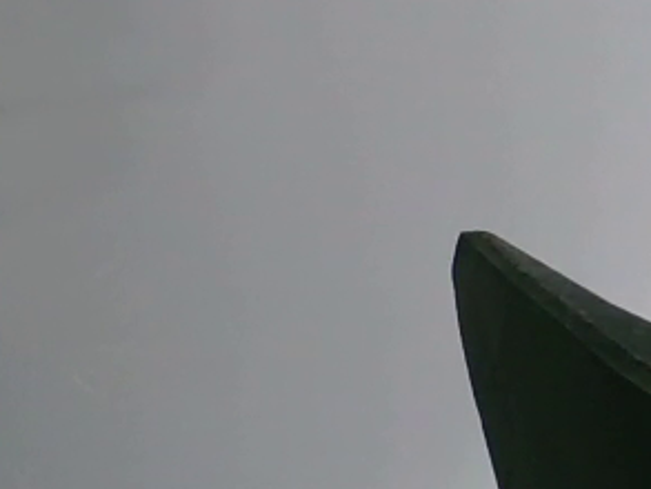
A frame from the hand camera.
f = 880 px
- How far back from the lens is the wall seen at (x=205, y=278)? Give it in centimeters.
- Estimated at 61.3 cm.
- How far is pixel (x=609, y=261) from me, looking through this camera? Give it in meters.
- It's 0.613 m away.
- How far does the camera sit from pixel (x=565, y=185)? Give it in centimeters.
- It's 62.5 cm away.
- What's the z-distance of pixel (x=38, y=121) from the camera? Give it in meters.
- It's roughly 0.640 m from the lens.
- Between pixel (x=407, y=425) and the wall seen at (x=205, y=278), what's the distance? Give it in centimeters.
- About 16.5 cm.
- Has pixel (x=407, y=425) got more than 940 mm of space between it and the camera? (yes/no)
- No.
